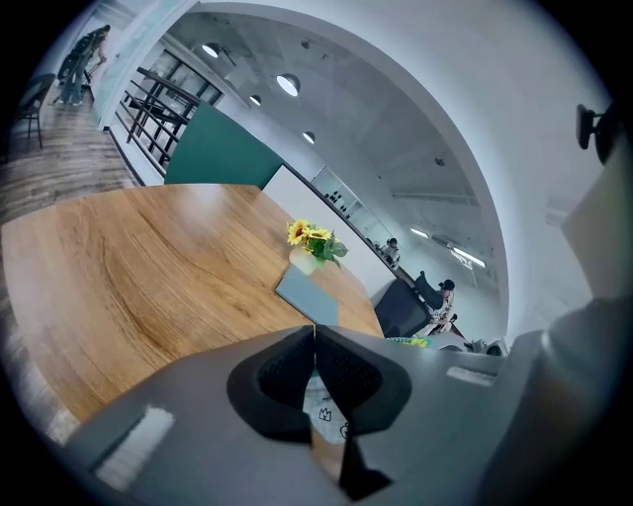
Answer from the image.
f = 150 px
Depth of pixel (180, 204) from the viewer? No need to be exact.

The camera is separated from pixel (180, 204) by 29 centimetres.

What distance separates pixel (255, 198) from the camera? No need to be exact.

In this image, the depth of pixel (255, 198) is roughly 69 centimetres.

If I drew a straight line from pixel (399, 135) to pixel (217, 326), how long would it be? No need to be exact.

Between pixel (399, 135) and pixel (217, 326), the distance is 418 centimetres.

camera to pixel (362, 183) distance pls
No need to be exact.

Relative to the camera, pixel (362, 183) sits at a depth of 488 centimetres.

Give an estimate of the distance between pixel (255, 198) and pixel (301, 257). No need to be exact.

Pixel (255, 198) and pixel (301, 257) sit about 44 centimetres from each other.

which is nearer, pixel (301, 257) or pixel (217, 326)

Checking pixel (301, 257) against pixel (217, 326), the one with less depth is pixel (217, 326).

